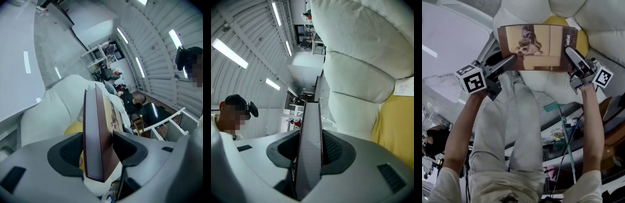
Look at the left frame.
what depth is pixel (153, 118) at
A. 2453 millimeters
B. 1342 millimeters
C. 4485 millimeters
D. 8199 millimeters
B. 1342 millimeters
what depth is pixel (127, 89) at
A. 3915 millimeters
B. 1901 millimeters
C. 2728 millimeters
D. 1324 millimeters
C. 2728 millimeters
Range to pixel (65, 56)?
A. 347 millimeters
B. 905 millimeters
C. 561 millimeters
B. 905 millimeters
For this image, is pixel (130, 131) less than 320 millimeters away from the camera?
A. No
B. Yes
B. Yes
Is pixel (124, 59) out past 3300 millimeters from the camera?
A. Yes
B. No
A. Yes
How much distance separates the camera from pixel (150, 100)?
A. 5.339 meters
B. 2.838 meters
B. 2.838 meters
